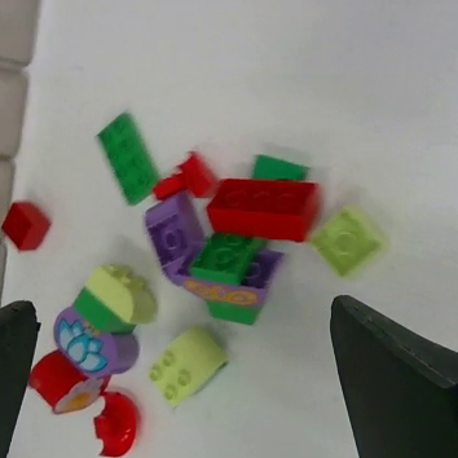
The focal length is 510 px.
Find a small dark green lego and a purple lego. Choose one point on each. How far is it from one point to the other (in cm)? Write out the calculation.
Small dark green lego: pixel (133, 167), depth ~ 37.9 cm
Purple lego: pixel (101, 355), depth ~ 37.7 cm
Gap across the image ~ 14.0 cm
Depth gap = 37.9 - 37.7 = 0.2 cm
Distance = sqrt(gap across the image**2 + depth gap**2) = sqrt(14.0**2 + 0.2**2) = 14.0 cm
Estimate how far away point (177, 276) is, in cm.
32.2
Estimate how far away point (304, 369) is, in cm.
33.2
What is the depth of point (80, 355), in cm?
38.3
